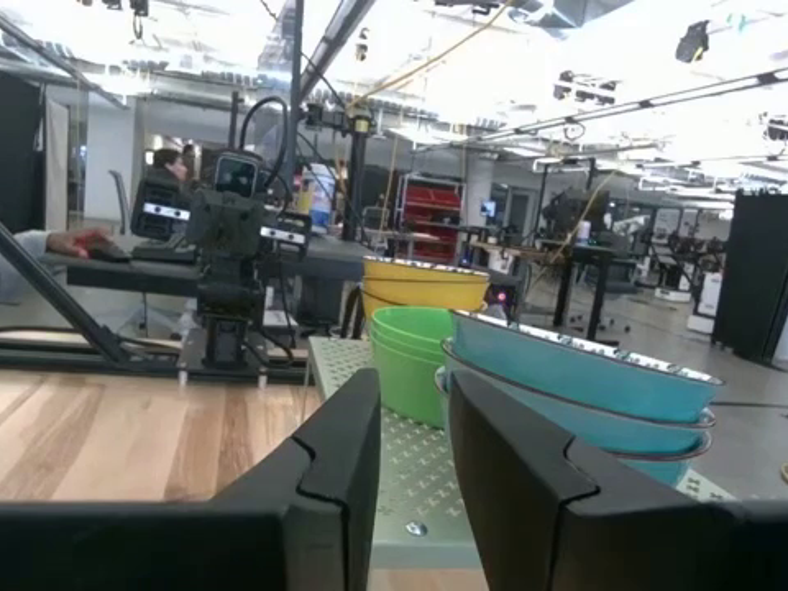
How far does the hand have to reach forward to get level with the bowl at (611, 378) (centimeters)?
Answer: 8.9 cm
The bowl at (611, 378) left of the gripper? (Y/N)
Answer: N
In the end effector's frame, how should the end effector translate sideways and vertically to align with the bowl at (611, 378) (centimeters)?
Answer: right 8.8 cm, down 4.6 cm
